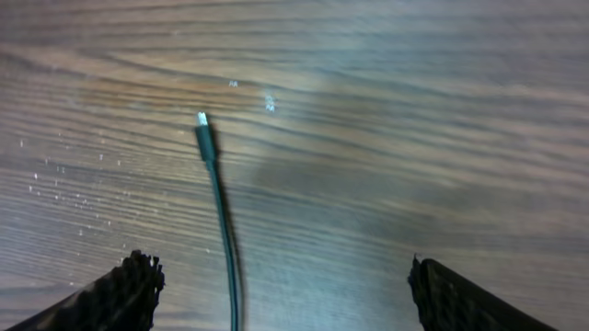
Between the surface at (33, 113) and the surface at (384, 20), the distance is 223 mm.
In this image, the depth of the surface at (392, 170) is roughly 165 mm.
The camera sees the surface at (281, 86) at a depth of 165 mm.
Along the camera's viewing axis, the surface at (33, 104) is 191 mm out.
